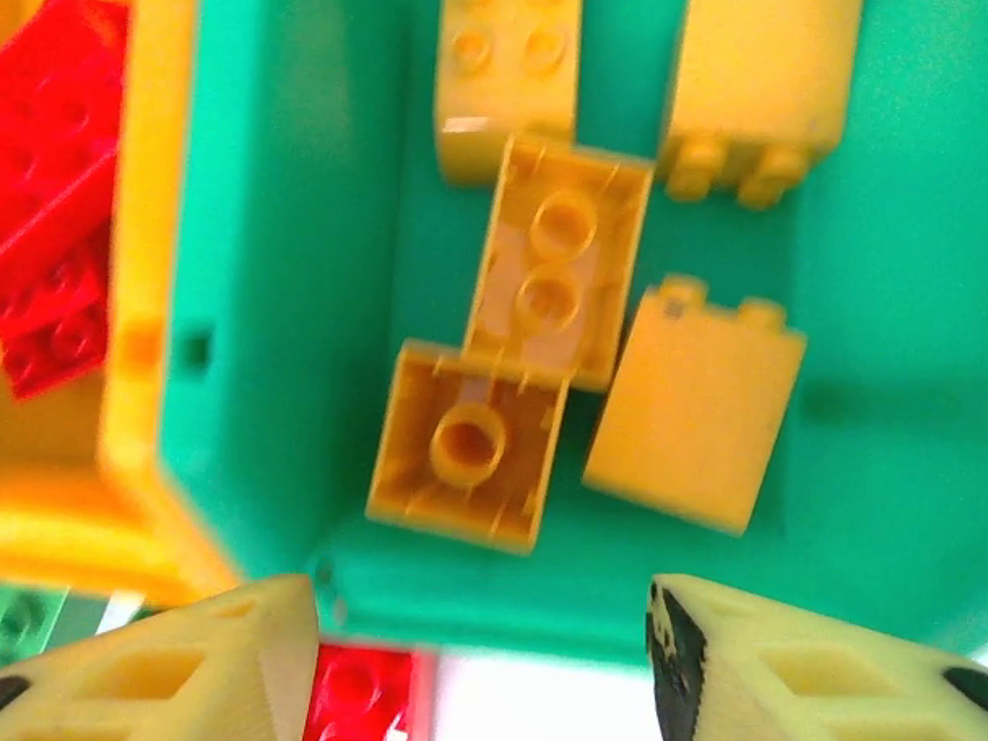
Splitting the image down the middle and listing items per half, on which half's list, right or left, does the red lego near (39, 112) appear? left
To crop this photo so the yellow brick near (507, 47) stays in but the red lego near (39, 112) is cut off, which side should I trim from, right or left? left
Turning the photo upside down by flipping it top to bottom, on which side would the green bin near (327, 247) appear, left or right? left
